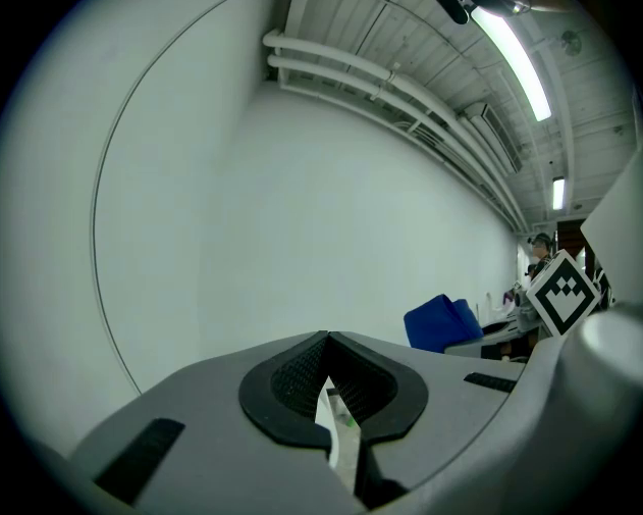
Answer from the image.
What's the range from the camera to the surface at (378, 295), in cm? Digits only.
127.4
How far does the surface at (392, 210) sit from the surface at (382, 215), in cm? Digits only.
14.6
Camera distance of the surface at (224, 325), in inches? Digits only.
35.7
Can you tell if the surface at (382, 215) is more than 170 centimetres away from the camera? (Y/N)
N
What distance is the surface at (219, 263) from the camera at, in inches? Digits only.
36.0
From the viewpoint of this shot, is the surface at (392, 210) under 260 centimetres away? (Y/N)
Y
